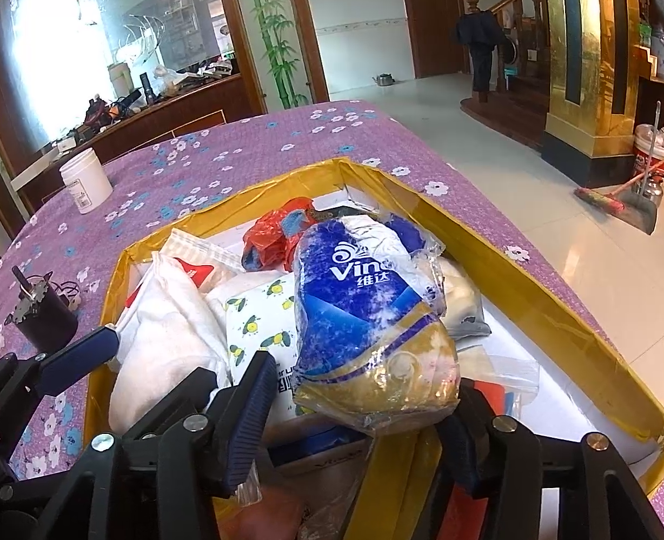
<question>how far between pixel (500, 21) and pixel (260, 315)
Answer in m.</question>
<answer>A string stretched from pixel (500, 21) to pixel (260, 315) would measure 3.34 metres.</answer>
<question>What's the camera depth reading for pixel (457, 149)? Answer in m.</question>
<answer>Pixel (457, 149) has a depth from the camera of 2.09 metres.</answer>
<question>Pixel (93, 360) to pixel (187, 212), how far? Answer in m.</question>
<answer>A string stretched from pixel (93, 360) to pixel (187, 212) would measure 0.28 metres.</answer>
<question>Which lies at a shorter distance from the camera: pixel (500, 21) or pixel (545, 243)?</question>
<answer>Between pixel (500, 21) and pixel (545, 243), the one more in the foreground is pixel (545, 243).</answer>
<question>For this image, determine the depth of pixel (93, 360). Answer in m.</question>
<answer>The z-distance from the camera to pixel (93, 360) is 0.14 metres.</answer>
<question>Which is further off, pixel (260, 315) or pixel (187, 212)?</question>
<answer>Between pixel (260, 315) and pixel (187, 212), the greater distance from the camera belongs to pixel (187, 212).</answer>
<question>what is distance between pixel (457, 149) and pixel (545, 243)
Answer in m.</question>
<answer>The real-world distance between pixel (457, 149) and pixel (545, 243) is approximately 1.10 metres.</answer>
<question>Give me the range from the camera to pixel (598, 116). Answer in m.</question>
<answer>Looking through the camera, pixel (598, 116) is about 1.23 metres away.</answer>
